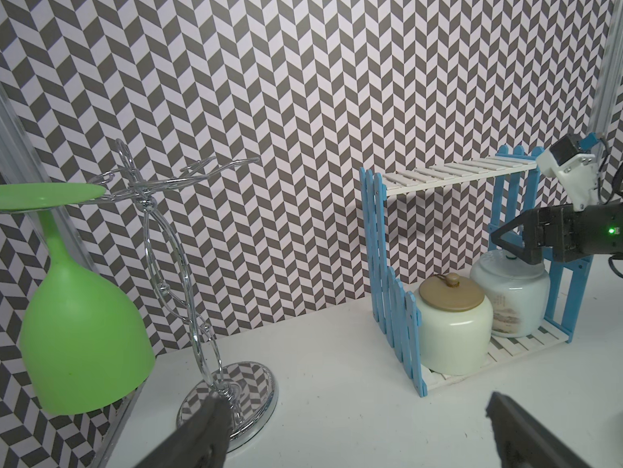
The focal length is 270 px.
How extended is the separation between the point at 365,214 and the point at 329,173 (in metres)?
0.13

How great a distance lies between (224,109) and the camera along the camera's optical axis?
1.654 feet

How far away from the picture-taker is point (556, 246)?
0.30m

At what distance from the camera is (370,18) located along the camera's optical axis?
493mm

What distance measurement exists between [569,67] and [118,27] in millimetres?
897

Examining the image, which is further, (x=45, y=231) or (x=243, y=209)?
(x=243, y=209)

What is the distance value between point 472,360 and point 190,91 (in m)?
0.60

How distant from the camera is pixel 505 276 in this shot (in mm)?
390

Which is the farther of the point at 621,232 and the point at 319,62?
the point at 319,62

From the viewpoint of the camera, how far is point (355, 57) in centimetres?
50.8

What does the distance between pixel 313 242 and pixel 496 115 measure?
0.50 metres

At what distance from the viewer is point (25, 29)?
0.45 meters

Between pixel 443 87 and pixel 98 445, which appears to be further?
pixel 443 87

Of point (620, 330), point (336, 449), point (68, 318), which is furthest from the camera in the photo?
point (620, 330)

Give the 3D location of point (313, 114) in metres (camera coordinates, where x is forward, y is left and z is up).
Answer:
(0.527, -0.010, 0.210)

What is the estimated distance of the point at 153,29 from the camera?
0.46 metres

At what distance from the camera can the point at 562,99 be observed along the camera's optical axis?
0.60 meters

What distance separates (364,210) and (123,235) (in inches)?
17.46

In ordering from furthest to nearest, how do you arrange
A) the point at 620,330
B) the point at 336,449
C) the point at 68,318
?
the point at 620,330 → the point at 336,449 → the point at 68,318

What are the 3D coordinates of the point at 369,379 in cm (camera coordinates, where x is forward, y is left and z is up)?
(42.0, -9.6, -22.3)

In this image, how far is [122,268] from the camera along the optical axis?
1.830 ft

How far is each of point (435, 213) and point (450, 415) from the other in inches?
16.43

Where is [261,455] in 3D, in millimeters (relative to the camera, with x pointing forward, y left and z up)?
(353, 65, -275)
